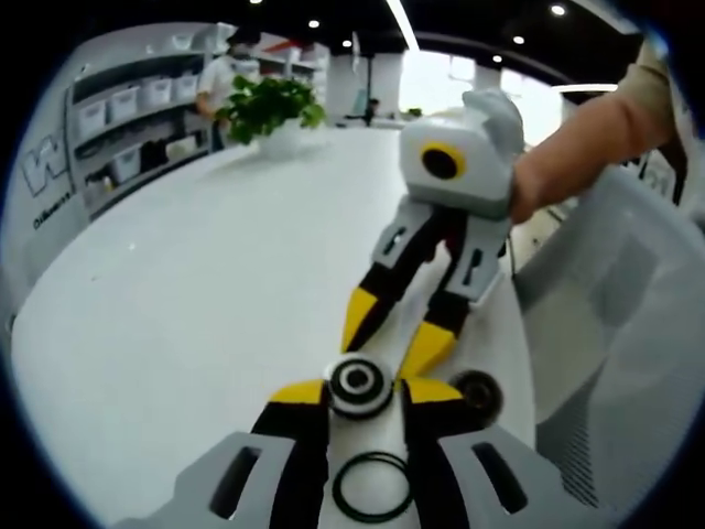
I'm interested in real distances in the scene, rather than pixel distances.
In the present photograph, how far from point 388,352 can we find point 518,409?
0.11 metres

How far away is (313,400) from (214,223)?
0.34 meters

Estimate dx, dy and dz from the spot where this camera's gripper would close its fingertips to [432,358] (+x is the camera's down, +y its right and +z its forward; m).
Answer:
(-0.009, 0.038, 0.008)

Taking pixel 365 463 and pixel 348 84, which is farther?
pixel 348 84

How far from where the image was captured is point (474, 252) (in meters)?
0.14

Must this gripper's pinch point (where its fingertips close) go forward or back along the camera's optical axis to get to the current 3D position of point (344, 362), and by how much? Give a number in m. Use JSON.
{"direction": "forward", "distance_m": 0.021}

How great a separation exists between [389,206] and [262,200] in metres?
0.22

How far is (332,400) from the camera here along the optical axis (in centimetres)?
11.8

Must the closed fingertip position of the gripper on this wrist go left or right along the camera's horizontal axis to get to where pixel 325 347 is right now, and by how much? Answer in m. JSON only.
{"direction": "left", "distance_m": 0.029}

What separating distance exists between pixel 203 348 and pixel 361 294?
13.7cm

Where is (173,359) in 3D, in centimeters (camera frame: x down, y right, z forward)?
(7.4, -15.5, 13.9)

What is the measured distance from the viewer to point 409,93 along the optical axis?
3.62m

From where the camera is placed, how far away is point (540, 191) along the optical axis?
0.559ft

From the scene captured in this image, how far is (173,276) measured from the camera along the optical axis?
21.7cm

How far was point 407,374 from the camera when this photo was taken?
12.7 cm

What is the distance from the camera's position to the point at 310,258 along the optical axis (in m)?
0.25

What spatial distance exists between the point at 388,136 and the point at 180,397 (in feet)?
4.45

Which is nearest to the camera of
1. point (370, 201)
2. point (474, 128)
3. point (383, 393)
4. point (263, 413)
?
point (263, 413)

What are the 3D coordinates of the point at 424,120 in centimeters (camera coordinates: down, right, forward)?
(-8.9, 3.8, 11.5)

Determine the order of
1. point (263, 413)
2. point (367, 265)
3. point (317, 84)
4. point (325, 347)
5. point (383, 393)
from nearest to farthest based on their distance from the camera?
1. point (263, 413)
2. point (383, 393)
3. point (325, 347)
4. point (367, 265)
5. point (317, 84)

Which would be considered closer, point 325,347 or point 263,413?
point 263,413

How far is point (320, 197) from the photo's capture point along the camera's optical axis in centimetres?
37.9

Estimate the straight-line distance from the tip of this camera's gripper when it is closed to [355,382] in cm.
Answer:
1.4

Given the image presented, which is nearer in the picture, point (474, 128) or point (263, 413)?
point (263, 413)

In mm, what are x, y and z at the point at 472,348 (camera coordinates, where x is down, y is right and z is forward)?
(62, 89, 165)

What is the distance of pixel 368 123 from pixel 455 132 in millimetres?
2044

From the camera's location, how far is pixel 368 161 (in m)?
0.60
